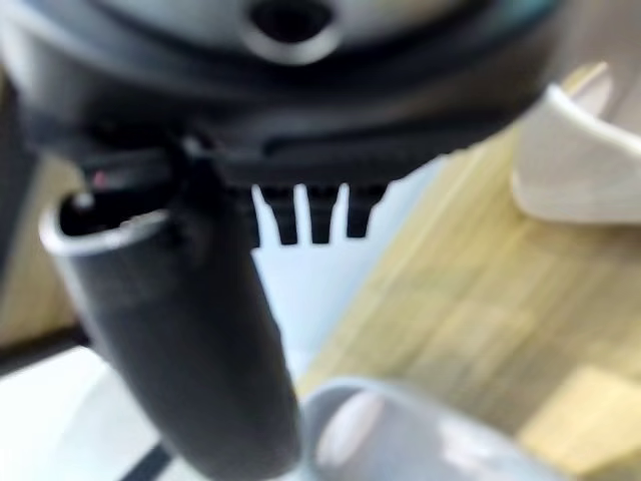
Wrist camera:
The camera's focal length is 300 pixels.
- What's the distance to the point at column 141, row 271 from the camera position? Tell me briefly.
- The range from the camera to the point at column 141, row 271 is 6.4 centimeters.
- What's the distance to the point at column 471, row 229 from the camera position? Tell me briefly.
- The range from the camera to the point at column 471, row 229 is 25.5 centimeters.
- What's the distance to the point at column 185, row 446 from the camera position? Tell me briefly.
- The range from the camera to the point at column 185, row 446 is 9.1 centimeters.
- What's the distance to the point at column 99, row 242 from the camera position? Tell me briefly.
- The range from the camera to the point at column 99, row 242 is 6.1 centimeters.
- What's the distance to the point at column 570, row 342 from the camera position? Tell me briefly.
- The range from the camera to the point at column 570, row 342 is 17.3 centimeters.
